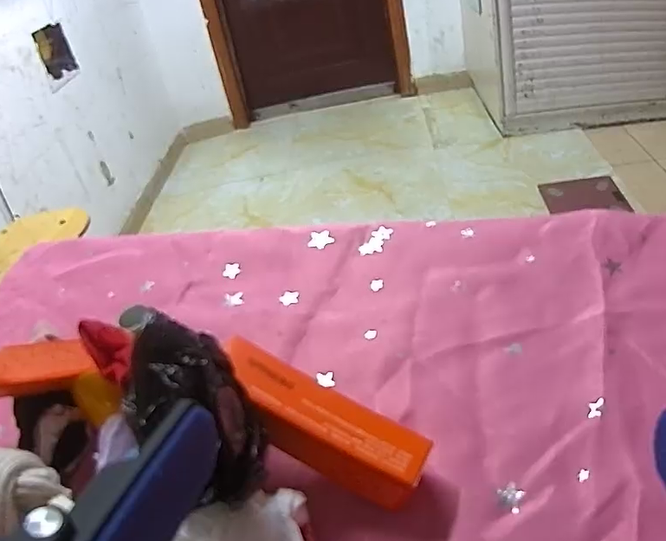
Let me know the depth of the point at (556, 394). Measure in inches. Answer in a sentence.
The point at (556, 394) sits about 8.5 inches away.
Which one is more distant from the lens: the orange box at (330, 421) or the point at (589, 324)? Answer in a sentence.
It would be the point at (589, 324).
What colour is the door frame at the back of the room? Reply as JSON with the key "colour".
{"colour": "brown"}
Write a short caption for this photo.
Cluttered table in a bare room
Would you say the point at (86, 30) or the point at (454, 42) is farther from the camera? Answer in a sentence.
The point at (454, 42) is the more distant one.
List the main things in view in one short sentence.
There is a table with a star-patterned pink cloth, orange boxes, a shiny black plastic bag and a pile of mixed items, with a door and a tiled floor behind.
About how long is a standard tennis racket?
About 69 cm (27 inches)
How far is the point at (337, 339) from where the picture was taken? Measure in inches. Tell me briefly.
About 10.8 inches.
